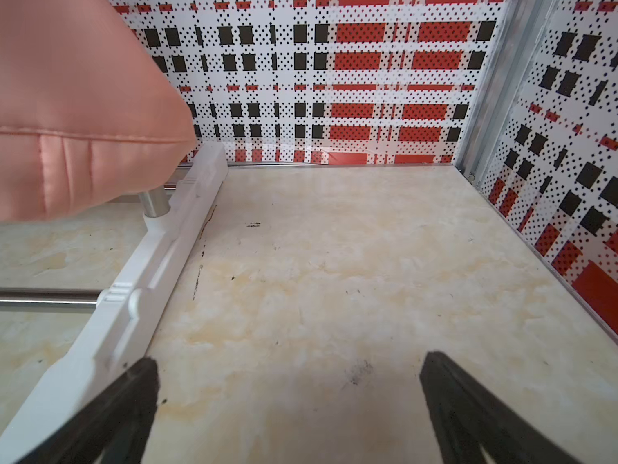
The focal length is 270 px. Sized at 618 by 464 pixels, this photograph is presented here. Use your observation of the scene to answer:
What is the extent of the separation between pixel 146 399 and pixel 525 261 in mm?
349

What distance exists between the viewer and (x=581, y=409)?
0.200m

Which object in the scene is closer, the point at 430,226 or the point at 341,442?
the point at 341,442

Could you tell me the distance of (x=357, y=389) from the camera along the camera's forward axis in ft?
0.662

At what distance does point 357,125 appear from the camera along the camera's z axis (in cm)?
46.9

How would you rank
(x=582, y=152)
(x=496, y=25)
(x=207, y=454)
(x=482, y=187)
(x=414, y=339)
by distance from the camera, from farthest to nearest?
(x=482, y=187)
(x=496, y=25)
(x=582, y=152)
(x=414, y=339)
(x=207, y=454)

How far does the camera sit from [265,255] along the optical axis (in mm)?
295

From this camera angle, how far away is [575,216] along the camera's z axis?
1.096 ft

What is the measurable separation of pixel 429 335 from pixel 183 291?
221 mm

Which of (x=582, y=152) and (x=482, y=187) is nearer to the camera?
(x=582, y=152)

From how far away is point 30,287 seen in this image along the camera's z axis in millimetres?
252

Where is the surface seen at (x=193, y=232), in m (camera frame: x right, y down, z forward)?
(-0.128, 0.000, 0.294)

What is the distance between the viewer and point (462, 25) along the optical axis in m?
0.388

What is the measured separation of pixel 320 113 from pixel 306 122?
0.027 meters

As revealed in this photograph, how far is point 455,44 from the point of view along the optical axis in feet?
1.315

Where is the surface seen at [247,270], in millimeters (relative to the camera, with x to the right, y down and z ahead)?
(-64, 36, 280)

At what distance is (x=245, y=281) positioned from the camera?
26.9 cm

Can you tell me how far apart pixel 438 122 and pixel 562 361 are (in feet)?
1.155

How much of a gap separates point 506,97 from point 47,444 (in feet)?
1.770

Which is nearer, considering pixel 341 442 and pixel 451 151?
pixel 341 442

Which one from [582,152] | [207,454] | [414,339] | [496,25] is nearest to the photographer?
[207,454]

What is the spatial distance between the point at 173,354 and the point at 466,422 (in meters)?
0.204

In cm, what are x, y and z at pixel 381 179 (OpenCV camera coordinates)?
(10.8, -7.4, 42.1)
